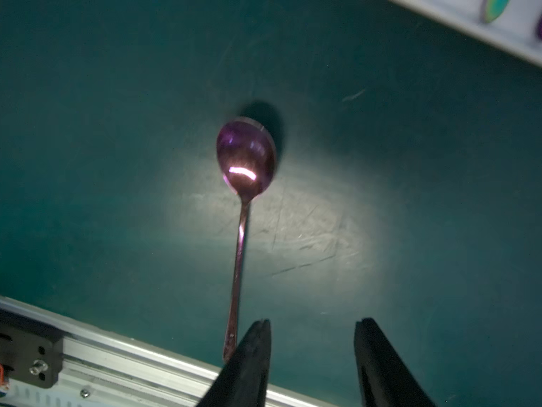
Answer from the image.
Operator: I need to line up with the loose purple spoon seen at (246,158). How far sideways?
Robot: left: 39 mm
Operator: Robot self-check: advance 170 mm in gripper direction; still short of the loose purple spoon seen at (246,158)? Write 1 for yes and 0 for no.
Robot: 0
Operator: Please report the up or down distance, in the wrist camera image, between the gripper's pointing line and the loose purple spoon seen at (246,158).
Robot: up: 47 mm
